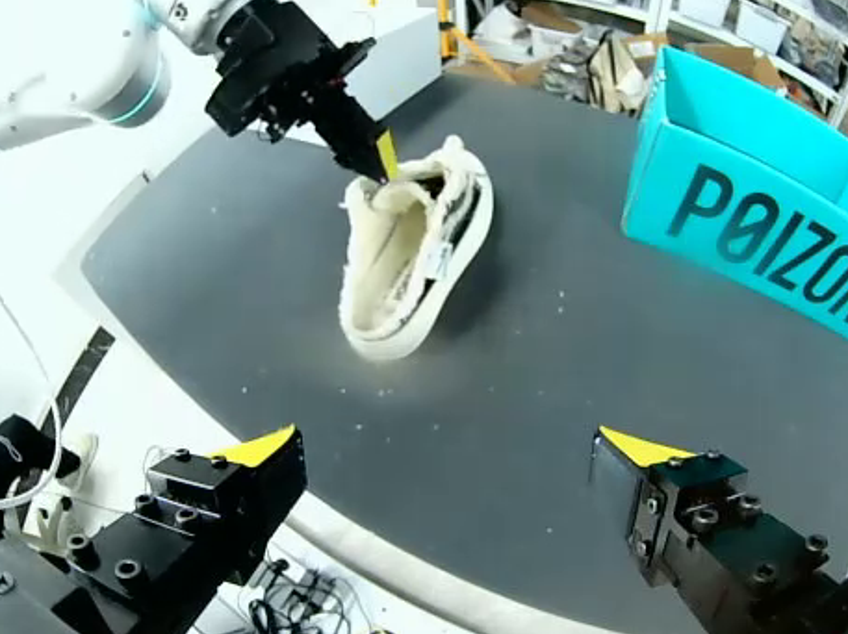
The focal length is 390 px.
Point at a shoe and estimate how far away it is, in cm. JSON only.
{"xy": [422, 225], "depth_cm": 36.0}
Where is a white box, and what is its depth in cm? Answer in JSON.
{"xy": [706, 8], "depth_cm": 121.7}
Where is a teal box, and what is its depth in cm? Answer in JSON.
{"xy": [748, 188], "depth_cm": 28.7}
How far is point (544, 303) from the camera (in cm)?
37.3
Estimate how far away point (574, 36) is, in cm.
181.6
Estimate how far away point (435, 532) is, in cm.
26.3
